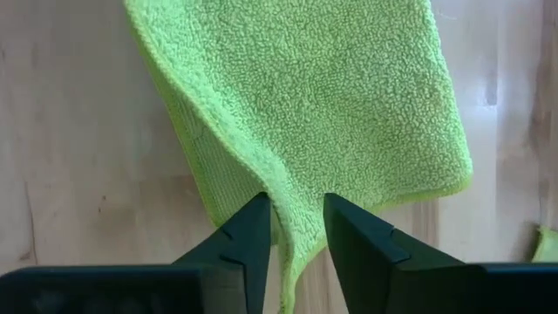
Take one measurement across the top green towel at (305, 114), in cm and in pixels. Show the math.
Physical size ≈ 13.7 cm
Endpoints: (190, 163), (443, 58)
Apparent size = √((443 - 190)² + (163 - 58)²) = 274 px
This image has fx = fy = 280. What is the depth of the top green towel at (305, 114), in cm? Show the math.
Distance = focal length × physical size / apparent size = 280 × 13.7 / 274 = 14.0 cm
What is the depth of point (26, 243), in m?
0.130
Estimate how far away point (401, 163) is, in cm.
14.8
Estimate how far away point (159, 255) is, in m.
0.143
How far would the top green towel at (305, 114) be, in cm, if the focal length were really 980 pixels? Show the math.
Distance = focal length × physical size / apparent size = 980 × 13.7 / 274 = 49.0 cm
